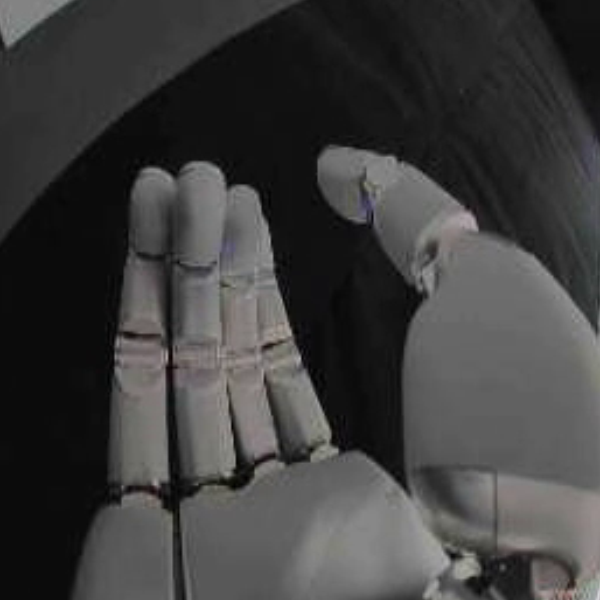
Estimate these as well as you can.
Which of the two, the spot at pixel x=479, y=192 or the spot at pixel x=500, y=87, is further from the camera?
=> the spot at pixel x=500, y=87
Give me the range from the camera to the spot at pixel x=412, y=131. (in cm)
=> 74.7 cm
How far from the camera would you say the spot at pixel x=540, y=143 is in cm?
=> 106.8 cm
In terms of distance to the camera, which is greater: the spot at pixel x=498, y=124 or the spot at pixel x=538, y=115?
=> the spot at pixel x=538, y=115
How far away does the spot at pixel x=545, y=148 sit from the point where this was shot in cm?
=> 108.5 cm
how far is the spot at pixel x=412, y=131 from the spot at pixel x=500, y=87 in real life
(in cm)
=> 64.6 cm
